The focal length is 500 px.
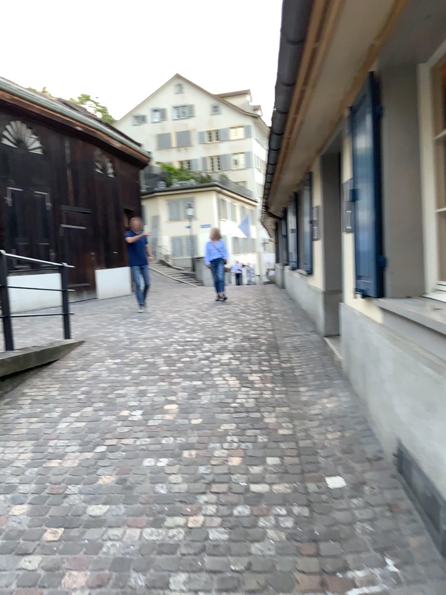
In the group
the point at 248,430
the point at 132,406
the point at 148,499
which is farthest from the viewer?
the point at 132,406

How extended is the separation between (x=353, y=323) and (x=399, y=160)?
1.29 m

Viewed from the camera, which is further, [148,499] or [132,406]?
[132,406]

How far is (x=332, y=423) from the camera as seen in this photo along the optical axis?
3.30 m

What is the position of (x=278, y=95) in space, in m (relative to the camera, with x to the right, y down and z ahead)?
(0.44, -1.53, 3.88)

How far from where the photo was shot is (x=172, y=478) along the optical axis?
9.00 ft

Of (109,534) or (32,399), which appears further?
(32,399)

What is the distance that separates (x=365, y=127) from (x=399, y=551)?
7.06 ft

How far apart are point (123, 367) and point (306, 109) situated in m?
2.92

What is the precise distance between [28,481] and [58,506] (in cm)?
38

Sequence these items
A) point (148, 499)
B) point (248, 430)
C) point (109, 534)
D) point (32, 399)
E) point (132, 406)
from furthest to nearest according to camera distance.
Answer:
point (32, 399) > point (132, 406) > point (248, 430) > point (148, 499) > point (109, 534)

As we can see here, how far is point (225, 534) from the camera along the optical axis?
2.24m

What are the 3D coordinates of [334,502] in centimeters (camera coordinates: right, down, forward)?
(55, 103, 243)

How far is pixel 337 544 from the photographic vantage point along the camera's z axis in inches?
83.8

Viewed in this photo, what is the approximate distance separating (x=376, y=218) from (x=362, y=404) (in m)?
1.30

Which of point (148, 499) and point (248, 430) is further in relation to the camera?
point (248, 430)

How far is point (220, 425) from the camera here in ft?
11.2

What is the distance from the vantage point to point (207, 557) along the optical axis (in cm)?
209

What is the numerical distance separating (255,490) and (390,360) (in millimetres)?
969

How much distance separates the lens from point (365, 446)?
292cm

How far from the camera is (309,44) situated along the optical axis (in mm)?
2838

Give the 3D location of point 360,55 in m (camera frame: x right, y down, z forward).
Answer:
(0.77, -1.32, 2.78)

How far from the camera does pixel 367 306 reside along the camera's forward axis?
2.93m
